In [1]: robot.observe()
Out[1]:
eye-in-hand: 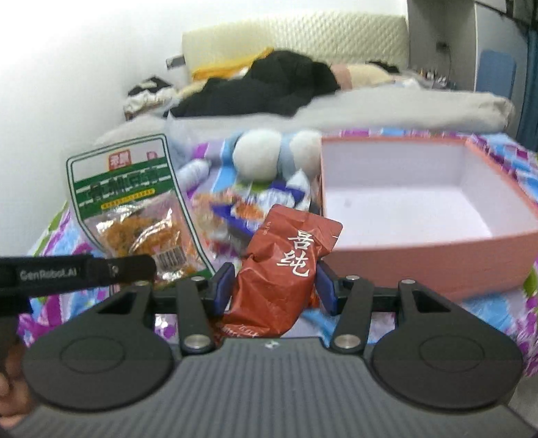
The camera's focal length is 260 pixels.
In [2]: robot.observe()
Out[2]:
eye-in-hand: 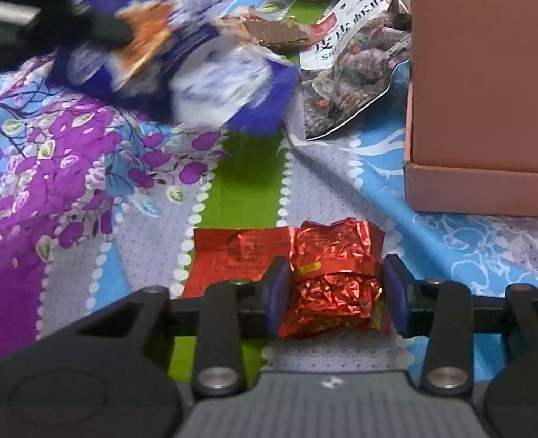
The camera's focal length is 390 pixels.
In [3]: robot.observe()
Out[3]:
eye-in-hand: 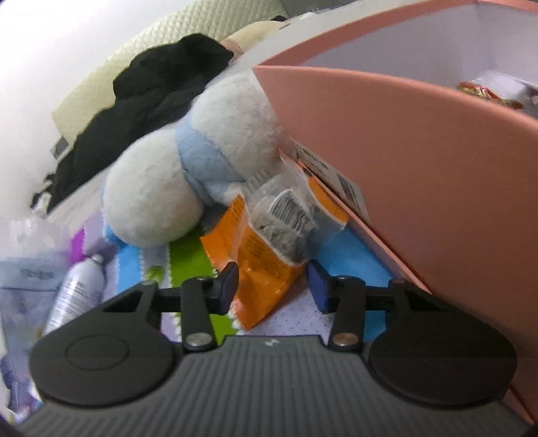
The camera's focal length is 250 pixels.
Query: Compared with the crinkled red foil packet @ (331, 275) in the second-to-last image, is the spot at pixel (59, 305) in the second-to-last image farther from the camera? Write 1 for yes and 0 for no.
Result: 1
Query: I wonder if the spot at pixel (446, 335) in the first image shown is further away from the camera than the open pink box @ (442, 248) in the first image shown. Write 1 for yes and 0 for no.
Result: 0
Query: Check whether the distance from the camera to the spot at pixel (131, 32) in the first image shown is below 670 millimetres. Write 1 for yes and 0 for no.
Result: 0
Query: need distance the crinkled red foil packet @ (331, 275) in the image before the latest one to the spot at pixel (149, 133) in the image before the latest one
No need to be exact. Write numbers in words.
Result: two hundred twenty-two millimetres
